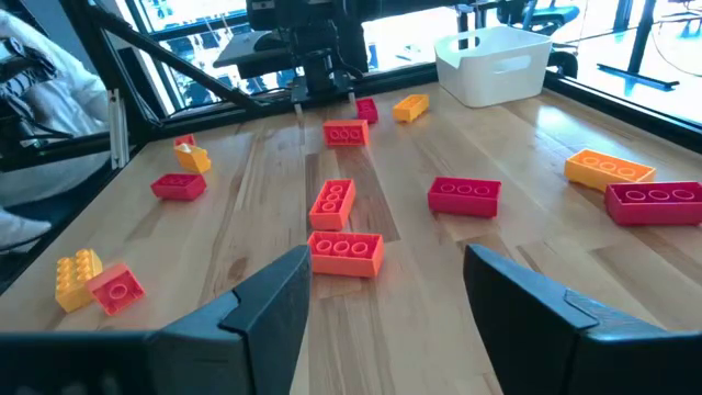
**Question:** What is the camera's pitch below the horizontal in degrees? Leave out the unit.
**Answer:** 32

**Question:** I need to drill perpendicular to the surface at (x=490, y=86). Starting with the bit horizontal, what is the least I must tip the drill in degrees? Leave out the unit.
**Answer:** 6

